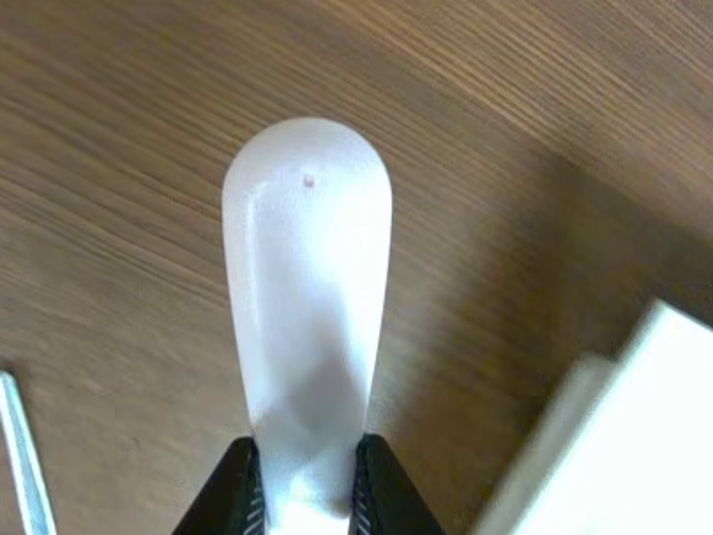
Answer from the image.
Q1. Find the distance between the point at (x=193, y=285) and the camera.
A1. 0.191 meters

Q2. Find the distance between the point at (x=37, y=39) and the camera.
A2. 0.162 meters

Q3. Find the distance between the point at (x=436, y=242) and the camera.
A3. 0.208 meters

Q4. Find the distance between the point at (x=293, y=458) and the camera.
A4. 0.095 meters

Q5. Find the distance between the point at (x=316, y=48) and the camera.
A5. 0.182 meters

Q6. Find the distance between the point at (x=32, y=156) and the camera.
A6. 0.169 meters

